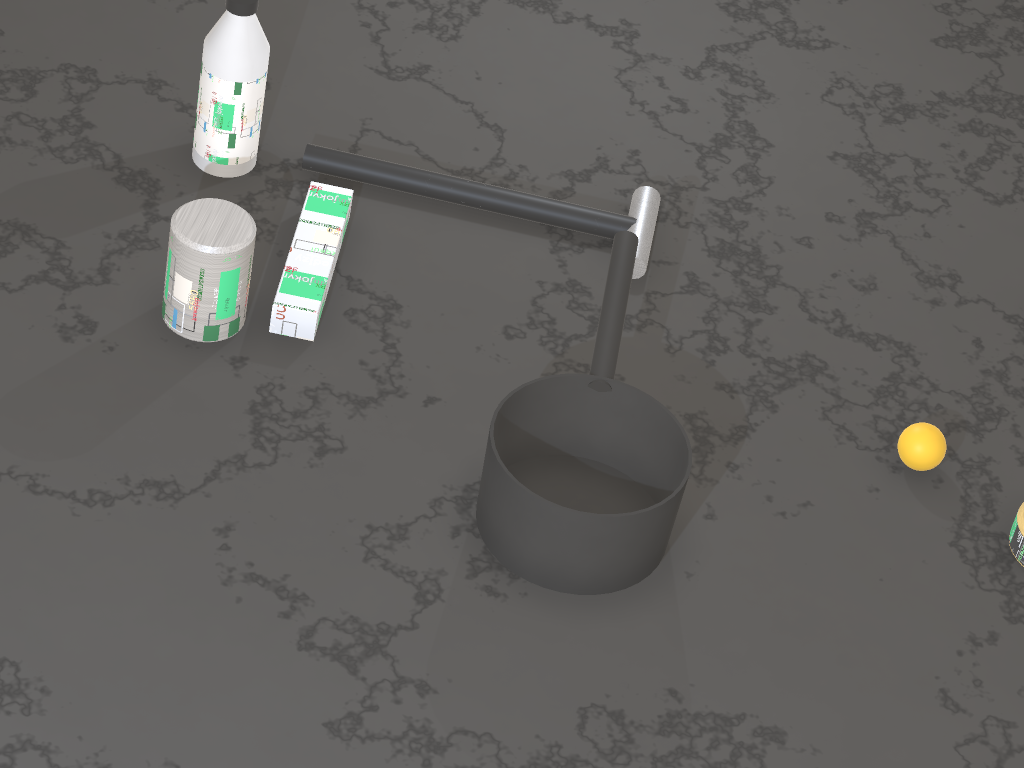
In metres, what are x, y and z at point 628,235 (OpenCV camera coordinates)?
(0.103, -0.131, 2.571)

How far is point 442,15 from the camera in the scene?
9.806 ft

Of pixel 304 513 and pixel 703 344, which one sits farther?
pixel 703 344

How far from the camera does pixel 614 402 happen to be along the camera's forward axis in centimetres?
248.3

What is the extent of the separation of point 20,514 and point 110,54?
2.096ft

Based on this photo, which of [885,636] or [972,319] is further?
[972,319]

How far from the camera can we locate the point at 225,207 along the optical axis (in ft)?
8.317

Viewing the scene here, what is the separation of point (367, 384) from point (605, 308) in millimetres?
221

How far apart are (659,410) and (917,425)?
260 millimetres

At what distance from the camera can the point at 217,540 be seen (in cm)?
239.3

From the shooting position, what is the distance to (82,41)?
286.1cm

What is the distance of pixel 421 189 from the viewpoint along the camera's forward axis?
2750mm

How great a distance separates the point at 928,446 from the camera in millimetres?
2561

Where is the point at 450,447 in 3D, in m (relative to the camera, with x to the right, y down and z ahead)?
(-0.053, 0.055, 2.518)

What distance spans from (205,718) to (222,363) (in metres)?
0.408

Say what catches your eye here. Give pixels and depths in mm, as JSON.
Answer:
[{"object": "can", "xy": [208, 269], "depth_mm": 2505}, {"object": "bottle", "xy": [231, 92], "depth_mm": 2674}]

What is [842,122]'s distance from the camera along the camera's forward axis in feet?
9.714

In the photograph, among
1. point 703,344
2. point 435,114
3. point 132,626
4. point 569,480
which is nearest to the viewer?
point 132,626
